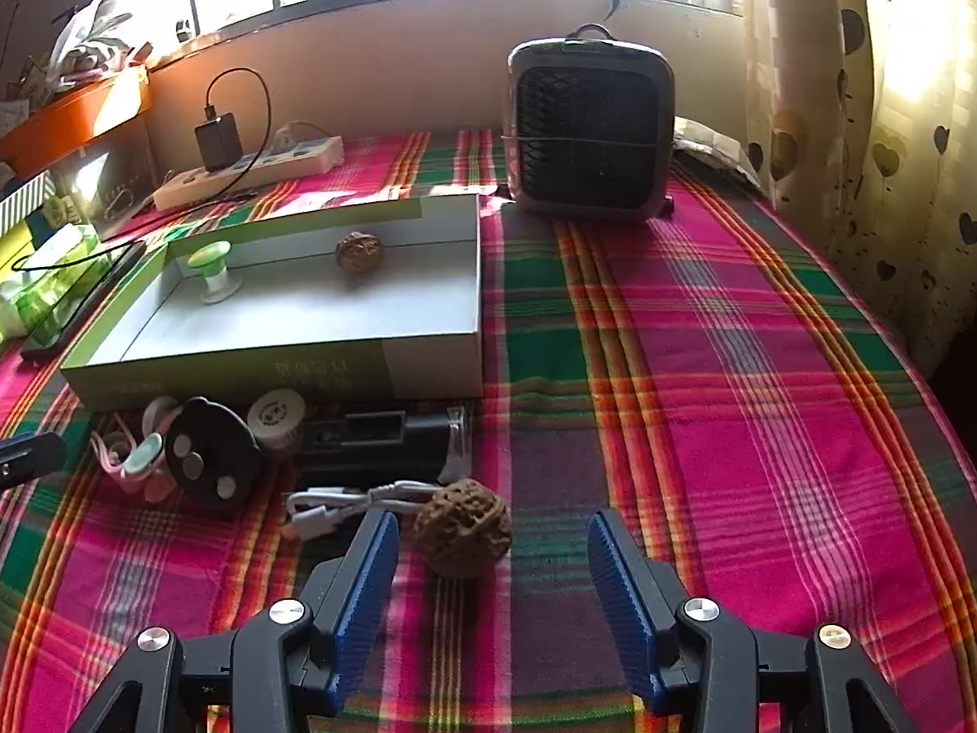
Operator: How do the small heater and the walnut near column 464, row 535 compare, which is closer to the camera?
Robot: The walnut
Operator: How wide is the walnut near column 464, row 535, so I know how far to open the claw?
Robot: 3.1 centimeters
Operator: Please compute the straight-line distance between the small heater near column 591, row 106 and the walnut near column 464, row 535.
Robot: 26.9 centimeters
